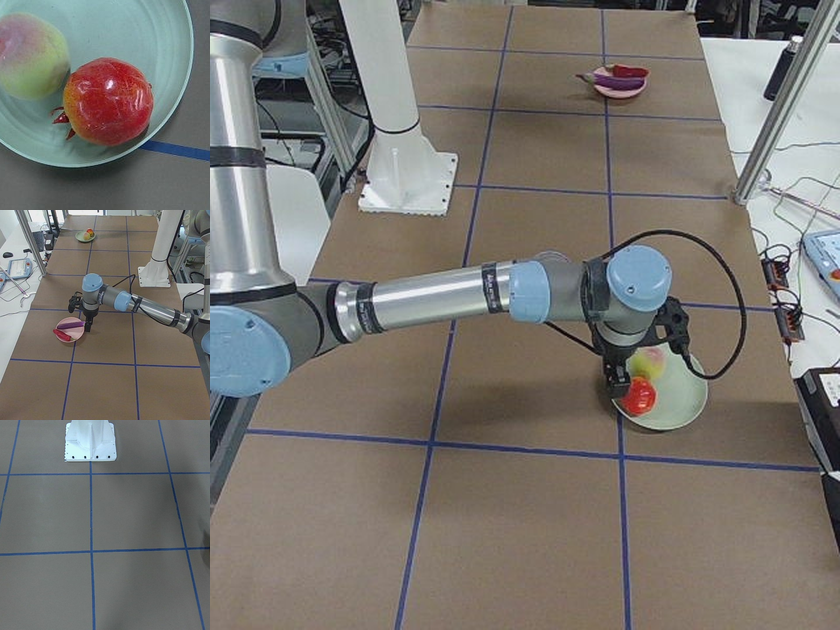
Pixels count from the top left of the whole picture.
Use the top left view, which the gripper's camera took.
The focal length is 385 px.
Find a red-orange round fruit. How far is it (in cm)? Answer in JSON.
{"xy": [108, 100], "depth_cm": 31.3}
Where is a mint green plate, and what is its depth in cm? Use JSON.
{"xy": [102, 0], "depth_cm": 38.7}
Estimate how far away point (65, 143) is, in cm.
38.6
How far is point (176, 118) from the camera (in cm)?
38.1
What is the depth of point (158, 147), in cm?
38.3
